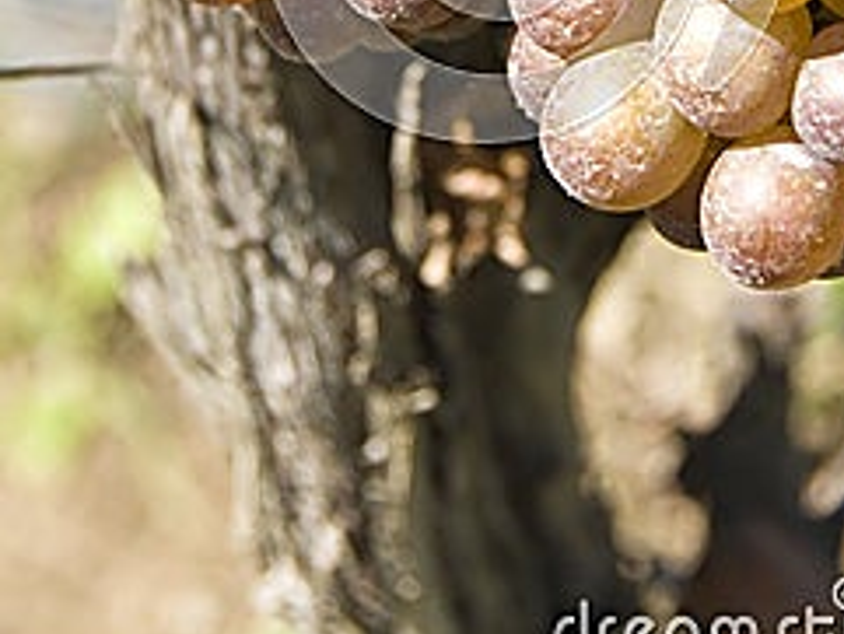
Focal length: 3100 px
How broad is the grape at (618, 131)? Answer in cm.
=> 1.5 cm.
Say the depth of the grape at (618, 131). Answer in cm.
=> 28.6 cm.
